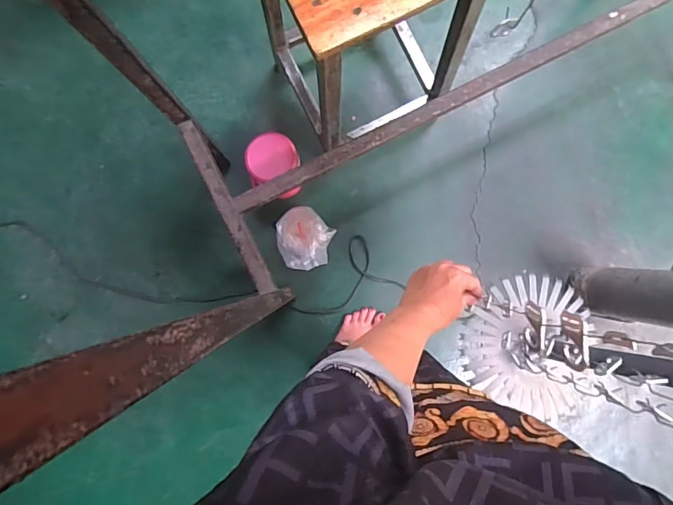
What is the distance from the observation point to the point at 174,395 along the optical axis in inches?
45.42

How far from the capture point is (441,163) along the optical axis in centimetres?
119.7

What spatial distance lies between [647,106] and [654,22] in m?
0.213

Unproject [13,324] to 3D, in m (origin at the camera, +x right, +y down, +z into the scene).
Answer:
(-0.812, 0.181, 1.220)

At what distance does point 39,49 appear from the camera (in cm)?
131.6

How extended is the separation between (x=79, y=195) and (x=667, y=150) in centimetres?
156.1

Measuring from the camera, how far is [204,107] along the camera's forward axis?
1213mm

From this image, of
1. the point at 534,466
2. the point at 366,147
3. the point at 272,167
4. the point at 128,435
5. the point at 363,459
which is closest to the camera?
the point at 363,459

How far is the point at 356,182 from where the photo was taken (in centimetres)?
119.5

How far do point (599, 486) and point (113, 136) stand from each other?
1.296 m

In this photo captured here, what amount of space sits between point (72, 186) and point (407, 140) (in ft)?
2.848

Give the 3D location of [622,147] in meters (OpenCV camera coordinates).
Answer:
(0.771, -0.282, 1.218)

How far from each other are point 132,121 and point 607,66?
126.3 cm

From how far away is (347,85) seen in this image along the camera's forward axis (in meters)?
1.189

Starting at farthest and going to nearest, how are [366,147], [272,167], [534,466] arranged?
[272,167] > [366,147] > [534,466]

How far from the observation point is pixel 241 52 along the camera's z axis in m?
1.227

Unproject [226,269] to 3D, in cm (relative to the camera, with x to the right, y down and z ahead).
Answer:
(-27.4, 4.3, 118.8)

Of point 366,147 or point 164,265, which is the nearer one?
point 366,147

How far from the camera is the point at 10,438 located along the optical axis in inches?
5.08

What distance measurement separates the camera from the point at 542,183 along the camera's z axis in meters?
1.197

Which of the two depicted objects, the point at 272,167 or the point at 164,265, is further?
the point at 164,265

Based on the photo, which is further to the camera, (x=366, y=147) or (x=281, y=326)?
(x=281, y=326)

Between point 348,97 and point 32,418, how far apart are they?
115.0 cm
